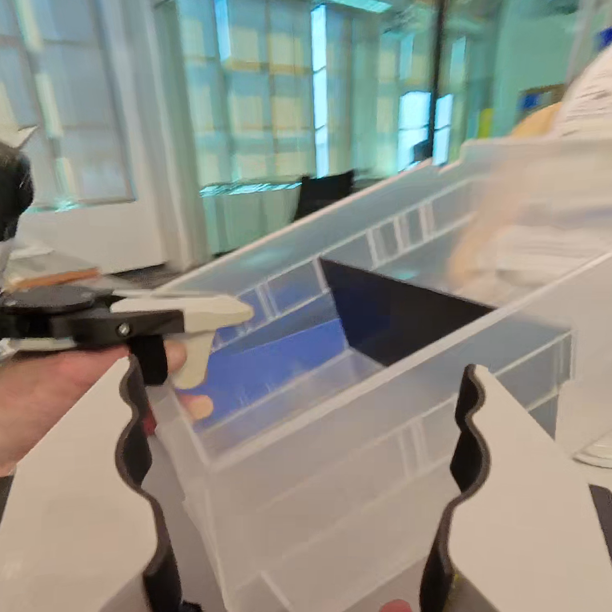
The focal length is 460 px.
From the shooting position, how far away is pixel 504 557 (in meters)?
0.066

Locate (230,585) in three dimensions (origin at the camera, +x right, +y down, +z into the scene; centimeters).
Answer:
(-2.4, 8.8, 13.0)

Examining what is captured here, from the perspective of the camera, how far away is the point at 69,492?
76 mm

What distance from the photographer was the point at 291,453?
129 millimetres

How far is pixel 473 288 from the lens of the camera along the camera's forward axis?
14.92 inches

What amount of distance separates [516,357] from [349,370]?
174 millimetres

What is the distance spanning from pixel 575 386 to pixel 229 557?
5.88 inches

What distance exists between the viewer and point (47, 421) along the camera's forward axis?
0.246m

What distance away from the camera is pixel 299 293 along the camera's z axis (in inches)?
13.35

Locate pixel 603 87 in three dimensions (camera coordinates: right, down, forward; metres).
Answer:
(0.299, -0.210, 0.526)

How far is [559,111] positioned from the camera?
1.748 feet

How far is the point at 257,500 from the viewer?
0.417ft

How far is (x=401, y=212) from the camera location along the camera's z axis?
14.15 inches

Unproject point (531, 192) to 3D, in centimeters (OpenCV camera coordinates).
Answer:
(15.0, -7.1, 33.1)
